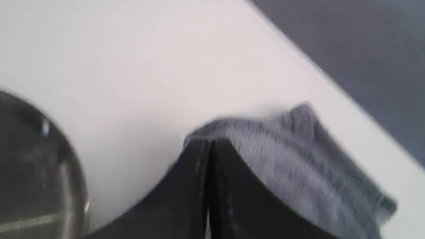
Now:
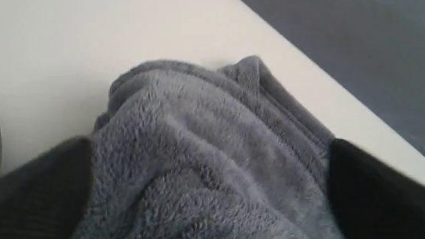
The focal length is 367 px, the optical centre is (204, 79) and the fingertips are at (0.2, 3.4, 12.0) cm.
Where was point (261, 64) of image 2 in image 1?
[314, 114]
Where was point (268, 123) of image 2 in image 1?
[332, 183]
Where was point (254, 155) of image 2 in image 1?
[321, 217]
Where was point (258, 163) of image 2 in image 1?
[324, 224]
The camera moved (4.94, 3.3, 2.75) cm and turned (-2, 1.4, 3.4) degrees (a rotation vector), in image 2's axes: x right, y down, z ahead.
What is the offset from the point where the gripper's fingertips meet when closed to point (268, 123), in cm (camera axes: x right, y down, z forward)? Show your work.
Same point in image 1: (332, 183)
Lens distortion: small
Without the rotation = (332, 183) rotated by (2, -1.4, -3.4) degrees = (326, 161)
Shift in x = 326 - 268 = 58 px
Pixels from centre = 326 - 204 = 122 px
Depth = (focal length * move right - pixels from centre * move ahead) / shift = (367 * 4.94 - 122 * 2.75) / 58 = (1812.98 - 335.5) / 58 = 1477.48 / 58 = 25.5 cm
Right of the camera = (x - centre x) * depth / focal length = (268 - 204) * 25.5 / 367 = 4.4 cm
Down from the camera = (y - centre y) * depth / focal length = (123 - 79) * 25.5 / 367 = 3.1 cm
From the fingertips = (right, down, depth) - fingertips = (4.4, 3.1, 25.5) - (0.2, 3.4, 12.0) = (4.2, -0.3, 13.5) cm
Would closing now pinch that exact spot? no
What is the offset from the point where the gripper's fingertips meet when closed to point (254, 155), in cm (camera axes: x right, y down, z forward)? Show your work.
Same point in image 1: (321, 217)
Lens distortion: small
Without the rotation = (321, 217) rotated by (2, -1.4, -3.4) degrees = (317, 195)
Shift in x = 317 - 254 = 63 px
Pixels from centre = 317 - 204 = 113 px
Depth = (focal length * move right - pixels from centre * move ahead) / shift = (367 * 4.94 - 113 * 2.75) / 63 = (1812.98 - 310.75) / 63 = 1502.23 / 63 = 23.8 cm
Right of the camera = (x - centre x) * depth / focal length = (254 - 204) * 23.8 / 367 = 3.2 cm
Down from the camera = (y - centre y) * depth / focal length = (155 - 79) * 23.8 / 367 = 4.9 cm
From the fingertips = (right, down, depth) - fingertips = (3.2, 4.9, 23.8) - (0.2, 3.4, 12.0) = (3.0, 1.5, 11.8) cm
Would closing now pinch that exact spot? no
